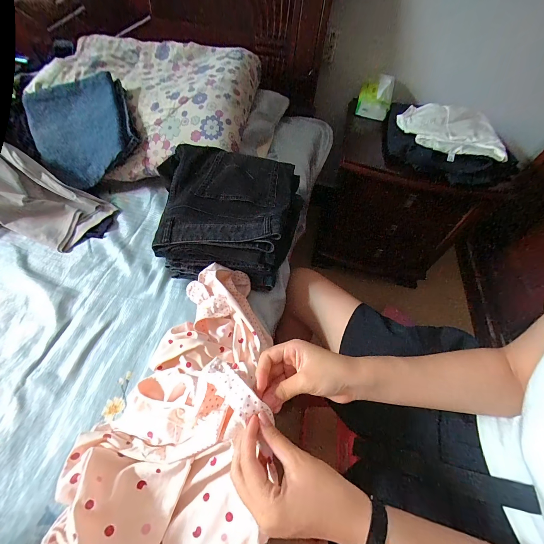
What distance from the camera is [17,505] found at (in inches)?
13.38

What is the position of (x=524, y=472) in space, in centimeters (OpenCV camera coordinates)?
(25.7, 20.4, 26.6)

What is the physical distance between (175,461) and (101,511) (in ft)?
0.270

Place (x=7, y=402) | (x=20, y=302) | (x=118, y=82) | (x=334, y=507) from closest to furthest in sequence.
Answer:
(x=334, y=507)
(x=7, y=402)
(x=20, y=302)
(x=118, y=82)

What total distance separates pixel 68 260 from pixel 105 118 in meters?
0.316

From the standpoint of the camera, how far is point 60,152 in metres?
0.612

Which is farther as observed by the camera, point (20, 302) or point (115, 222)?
point (115, 222)

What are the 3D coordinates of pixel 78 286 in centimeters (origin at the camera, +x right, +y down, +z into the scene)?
(-37.9, 2.9, 51.3)

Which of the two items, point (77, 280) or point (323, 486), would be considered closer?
point (323, 486)

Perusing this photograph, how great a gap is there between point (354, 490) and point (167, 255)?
0.434 meters

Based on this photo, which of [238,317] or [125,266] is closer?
[238,317]

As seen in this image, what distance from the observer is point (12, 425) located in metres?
0.385

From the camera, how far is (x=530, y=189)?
0.764 meters

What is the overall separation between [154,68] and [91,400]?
0.770 metres

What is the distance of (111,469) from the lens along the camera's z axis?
0.318 m

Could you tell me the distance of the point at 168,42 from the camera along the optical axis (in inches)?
26.73

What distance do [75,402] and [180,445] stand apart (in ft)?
0.655

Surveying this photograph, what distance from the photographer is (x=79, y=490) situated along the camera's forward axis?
0.290 metres

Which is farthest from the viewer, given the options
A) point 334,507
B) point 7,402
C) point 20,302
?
point 20,302

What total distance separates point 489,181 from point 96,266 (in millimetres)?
1029

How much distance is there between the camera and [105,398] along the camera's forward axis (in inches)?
16.09

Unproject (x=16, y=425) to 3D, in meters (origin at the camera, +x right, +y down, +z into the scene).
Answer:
(-0.376, 0.225, 0.386)

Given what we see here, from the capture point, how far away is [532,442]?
215mm
